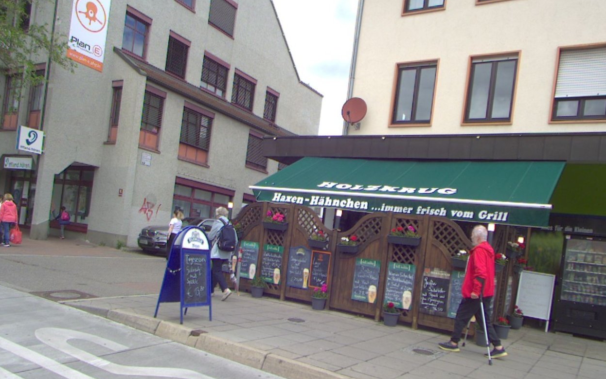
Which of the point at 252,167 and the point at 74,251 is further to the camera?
the point at 252,167

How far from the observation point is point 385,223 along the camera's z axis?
8.51m

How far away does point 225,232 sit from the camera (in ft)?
29.1

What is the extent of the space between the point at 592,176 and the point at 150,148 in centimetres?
1597

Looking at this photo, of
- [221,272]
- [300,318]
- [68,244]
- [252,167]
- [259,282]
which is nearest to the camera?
[300,318]

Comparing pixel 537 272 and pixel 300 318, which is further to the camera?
pixel 537 272

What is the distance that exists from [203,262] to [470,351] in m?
3.94

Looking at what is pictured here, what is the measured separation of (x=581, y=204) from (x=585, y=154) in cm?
225

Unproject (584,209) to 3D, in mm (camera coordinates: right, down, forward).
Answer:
(6226, 446, 10609)

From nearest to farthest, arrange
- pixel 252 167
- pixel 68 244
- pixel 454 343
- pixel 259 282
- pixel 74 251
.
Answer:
pixel 454 343
pixel 259 282
pixel 74 251
pixel 68 244
pixel 252 167

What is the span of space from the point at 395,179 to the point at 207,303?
4902 mm

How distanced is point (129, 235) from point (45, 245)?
333 cm

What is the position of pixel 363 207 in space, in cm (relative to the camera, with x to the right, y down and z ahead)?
(113, 32, 897)

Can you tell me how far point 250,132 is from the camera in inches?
1004

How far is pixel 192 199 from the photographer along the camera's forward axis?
2233 centimetres

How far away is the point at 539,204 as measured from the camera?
292 inches

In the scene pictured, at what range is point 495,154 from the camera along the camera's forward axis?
384 inches

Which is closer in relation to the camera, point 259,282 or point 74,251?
point 259,282

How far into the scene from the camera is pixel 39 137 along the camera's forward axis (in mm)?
17732

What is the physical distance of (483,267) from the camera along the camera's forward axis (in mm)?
6305

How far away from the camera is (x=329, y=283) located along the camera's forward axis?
29.3ft

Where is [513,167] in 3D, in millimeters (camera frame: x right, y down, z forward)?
(4059, -406, 9324)

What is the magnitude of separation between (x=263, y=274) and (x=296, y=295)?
92 centimetres
